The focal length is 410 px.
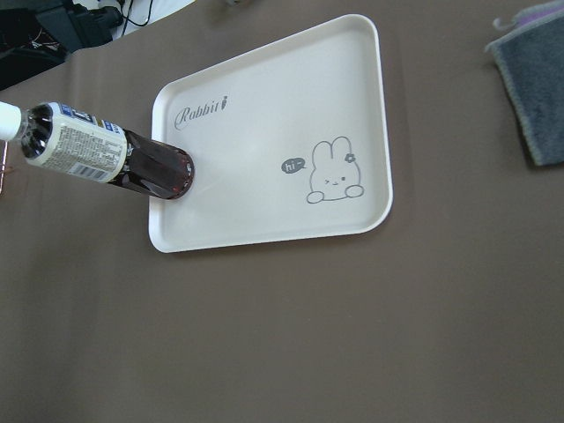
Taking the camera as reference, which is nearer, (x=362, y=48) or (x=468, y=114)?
(x=468, y=114)

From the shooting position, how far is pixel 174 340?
1.543 feet

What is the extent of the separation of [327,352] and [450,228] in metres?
0.156

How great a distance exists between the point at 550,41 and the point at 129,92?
0.506 metres

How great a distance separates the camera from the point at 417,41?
0.377 metres

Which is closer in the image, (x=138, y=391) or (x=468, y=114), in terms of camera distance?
(x=468, y=114)

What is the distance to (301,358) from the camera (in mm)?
386

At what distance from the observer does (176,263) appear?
1.598 feet

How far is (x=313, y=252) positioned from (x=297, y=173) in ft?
0.273

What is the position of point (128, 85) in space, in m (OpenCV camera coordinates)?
(-0.223, -0.181, 0.587)

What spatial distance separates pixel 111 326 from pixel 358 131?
0.396 metres

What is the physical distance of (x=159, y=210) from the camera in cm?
51.4

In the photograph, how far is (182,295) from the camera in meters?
0.474

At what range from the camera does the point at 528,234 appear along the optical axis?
0.308m

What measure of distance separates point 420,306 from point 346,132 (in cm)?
17.4

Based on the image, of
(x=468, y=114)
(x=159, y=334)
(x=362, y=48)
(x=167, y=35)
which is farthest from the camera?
(x=167, y=35)

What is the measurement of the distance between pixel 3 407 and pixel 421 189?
69.5 centimetres

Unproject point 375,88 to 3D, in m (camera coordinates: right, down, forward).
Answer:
(0.088, -0.116, 0.388)

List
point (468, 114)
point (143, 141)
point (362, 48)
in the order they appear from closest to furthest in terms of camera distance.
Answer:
point (468, 114) < point (362, 48) < point (143, 141)

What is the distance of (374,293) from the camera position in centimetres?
36.1

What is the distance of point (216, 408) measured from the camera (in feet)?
1.398

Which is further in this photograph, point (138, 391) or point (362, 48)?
point (138, 391)

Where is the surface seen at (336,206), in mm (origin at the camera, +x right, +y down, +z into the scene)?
(51, -3, 390)
